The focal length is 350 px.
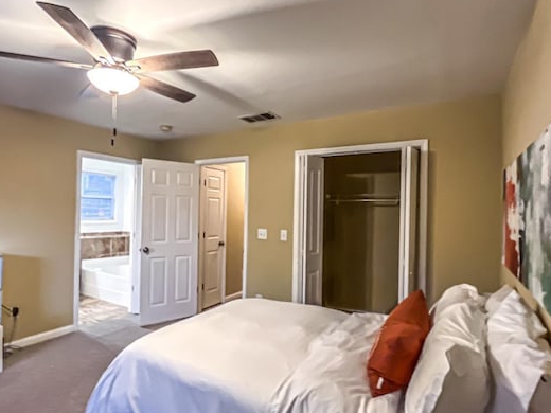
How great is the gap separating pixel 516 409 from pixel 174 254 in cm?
405

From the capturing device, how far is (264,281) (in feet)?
13.9

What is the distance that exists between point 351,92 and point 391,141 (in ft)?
2.47

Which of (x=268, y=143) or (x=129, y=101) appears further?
(x=268, y=143)

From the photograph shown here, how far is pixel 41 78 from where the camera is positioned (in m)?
2.68

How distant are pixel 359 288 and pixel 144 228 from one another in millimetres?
2996

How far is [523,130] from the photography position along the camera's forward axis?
2.07 m

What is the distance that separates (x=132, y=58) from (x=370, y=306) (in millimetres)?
4124

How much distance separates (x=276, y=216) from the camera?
4175 millimetres

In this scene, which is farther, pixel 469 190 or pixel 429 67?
pixel 469 190

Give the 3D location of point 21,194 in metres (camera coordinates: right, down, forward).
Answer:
(-2.64, -0.13, 3.52)

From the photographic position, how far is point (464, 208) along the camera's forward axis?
320 cm

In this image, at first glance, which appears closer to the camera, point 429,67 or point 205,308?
point 429,67

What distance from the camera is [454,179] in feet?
10.7

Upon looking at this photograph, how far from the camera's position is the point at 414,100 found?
3.25 m

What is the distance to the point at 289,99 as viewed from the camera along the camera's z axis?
321 cm

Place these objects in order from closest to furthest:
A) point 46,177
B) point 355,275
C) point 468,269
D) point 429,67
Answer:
point 429,67, point 468,269, point 46,177, point 355,275

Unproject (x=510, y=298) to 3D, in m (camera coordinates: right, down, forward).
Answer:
(1.15, 0.45, 1.76)

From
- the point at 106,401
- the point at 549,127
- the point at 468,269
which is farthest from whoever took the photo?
the point at 468,269

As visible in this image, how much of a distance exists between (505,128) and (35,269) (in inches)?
183

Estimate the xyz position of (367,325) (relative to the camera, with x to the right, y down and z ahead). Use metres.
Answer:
(0.61, 0.80, 2.37)

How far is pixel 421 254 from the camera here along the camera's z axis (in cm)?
330

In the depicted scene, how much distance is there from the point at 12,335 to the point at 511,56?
16.1 feet
